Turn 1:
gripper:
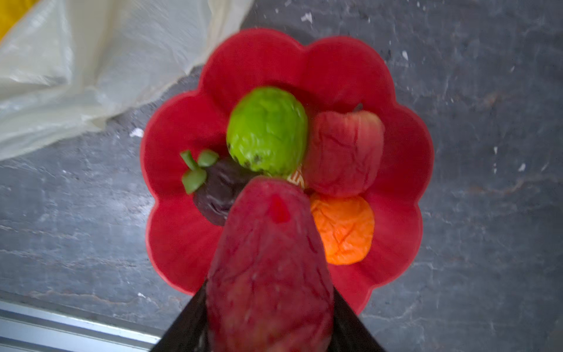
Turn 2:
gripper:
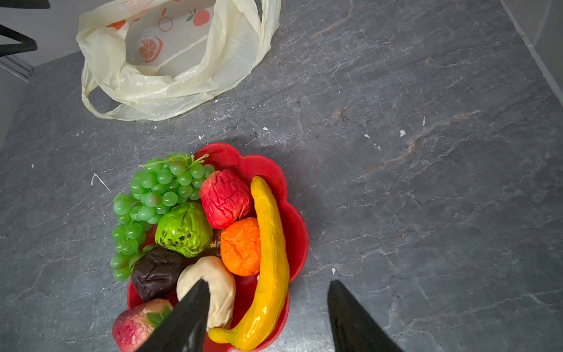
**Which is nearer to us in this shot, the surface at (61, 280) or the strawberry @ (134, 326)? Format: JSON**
{"result": "strawberry @ (134, 326)"}

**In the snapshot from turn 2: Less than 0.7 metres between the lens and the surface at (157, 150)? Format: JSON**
{"result": true}

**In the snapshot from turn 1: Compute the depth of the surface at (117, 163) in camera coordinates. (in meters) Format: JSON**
{"result_m": 0.197}

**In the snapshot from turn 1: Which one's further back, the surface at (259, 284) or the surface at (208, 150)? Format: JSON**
{"result": "surface at (208, 150)"}

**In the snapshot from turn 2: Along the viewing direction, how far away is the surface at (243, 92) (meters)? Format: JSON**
{"result_m": 0.381}

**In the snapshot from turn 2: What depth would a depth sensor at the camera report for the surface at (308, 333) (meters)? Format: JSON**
{"result_m": 0.241}

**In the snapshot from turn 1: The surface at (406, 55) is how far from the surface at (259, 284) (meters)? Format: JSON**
{"result_m": 0.261}

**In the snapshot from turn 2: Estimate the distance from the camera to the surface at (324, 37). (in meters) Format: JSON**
{"result_m": 0.373}

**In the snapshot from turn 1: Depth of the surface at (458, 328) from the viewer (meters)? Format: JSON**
{"result_m": 0.276}

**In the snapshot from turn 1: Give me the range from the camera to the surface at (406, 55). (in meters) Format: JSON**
{"result_m": 0.212}

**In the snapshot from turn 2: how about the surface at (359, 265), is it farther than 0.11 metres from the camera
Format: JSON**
{"result": true}

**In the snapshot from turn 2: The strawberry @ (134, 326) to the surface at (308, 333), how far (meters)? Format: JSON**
{"result_m": 0.192}

